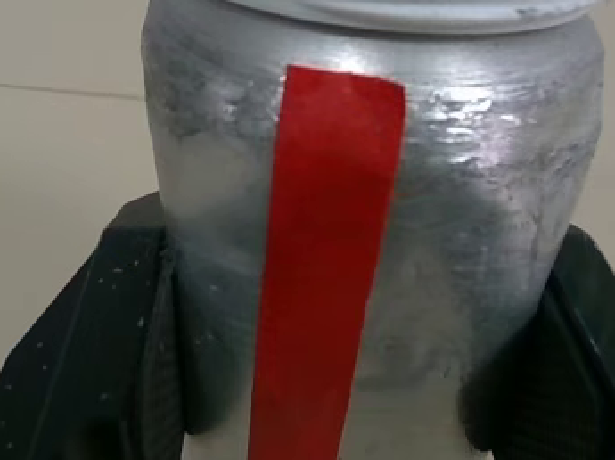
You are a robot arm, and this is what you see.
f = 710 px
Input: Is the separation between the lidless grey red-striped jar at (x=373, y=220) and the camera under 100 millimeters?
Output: Yes.
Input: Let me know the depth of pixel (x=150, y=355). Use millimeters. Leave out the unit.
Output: 63
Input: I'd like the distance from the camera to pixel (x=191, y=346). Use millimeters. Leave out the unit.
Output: 73
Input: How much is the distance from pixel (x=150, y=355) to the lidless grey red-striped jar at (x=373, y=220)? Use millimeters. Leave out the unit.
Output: 23
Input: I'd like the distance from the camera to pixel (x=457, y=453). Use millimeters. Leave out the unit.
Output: 77
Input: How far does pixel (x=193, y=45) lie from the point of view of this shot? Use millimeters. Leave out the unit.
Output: 60
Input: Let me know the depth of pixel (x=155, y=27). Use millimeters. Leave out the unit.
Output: 63
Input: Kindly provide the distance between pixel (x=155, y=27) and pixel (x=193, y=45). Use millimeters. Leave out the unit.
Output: 6
